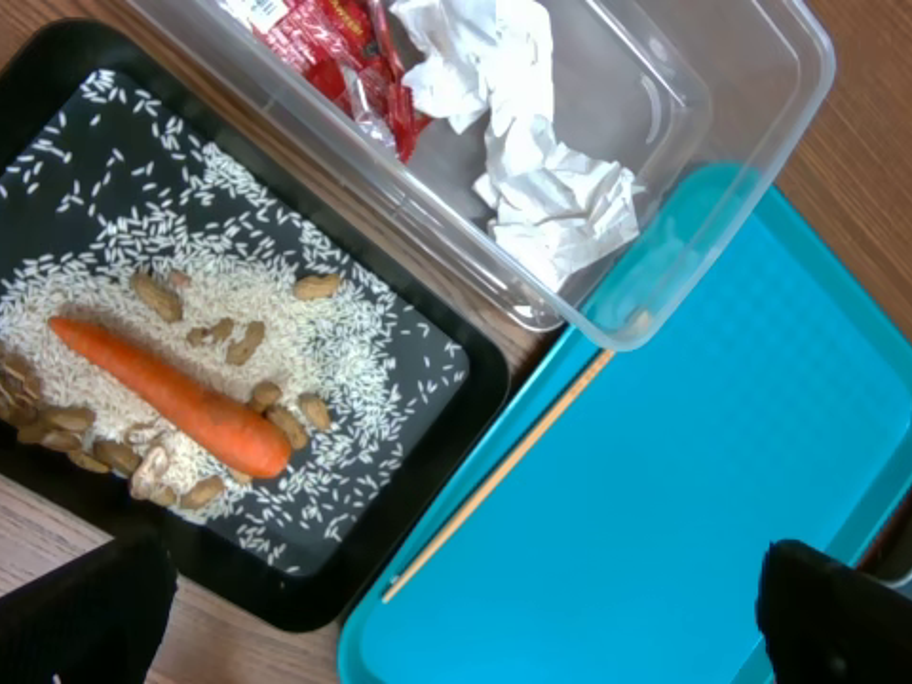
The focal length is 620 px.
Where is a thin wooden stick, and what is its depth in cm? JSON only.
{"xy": [599, 363], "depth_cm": 38.9}
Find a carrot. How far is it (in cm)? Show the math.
Position in the image: (230, 430)
Edge pixels: (59, 317), (283, 467)
Span in the image = √((283 − 59)² + (467 − 317)²) = 270 px
Real span ≈ 12.9 cm
Distance from the camera = focal length × real span ÷ span in the image = 620 × 12.9 ÷ 270 = 29.6 cm
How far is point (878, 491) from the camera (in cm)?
47.0
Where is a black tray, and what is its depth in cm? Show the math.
Position in the image: (75, 48)
Edge pixels: (42, 493), (296, 183)
Span in the image = √((296 − 42)² + (493 − 183)²) = 401 px
Real span ≈ 19.5 cm
Distance from the camera = focal length × real span ÷ span in the image = 620 × 19.5 ÷ 401 = 30.1 cm
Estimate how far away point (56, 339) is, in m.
0.299
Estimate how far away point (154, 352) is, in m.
0.311
